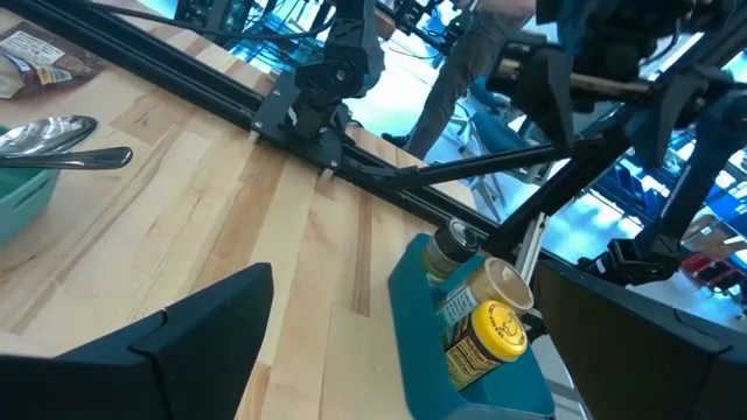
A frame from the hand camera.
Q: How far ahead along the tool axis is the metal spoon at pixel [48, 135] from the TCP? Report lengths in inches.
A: 5.9 in.
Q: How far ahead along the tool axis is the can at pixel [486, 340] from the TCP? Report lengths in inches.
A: 5.9 in.
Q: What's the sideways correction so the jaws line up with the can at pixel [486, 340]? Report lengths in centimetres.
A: Just about 7.7 cm to the right.
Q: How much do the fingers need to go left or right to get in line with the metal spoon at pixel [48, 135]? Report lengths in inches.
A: Should be 8.8 in to the left.
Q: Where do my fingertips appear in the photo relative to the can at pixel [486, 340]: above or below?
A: In the photo, the fingertips are above the can at pixel [486, 340].
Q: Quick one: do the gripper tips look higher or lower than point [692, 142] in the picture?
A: The gripper tips are lower in the picture.
